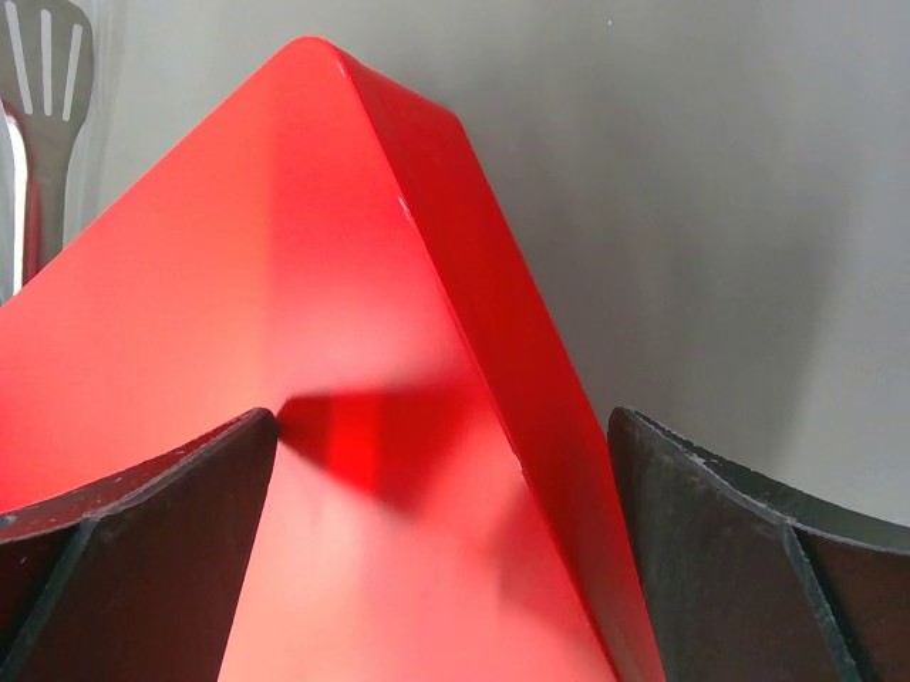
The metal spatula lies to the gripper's left.
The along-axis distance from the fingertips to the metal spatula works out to 200 mm.
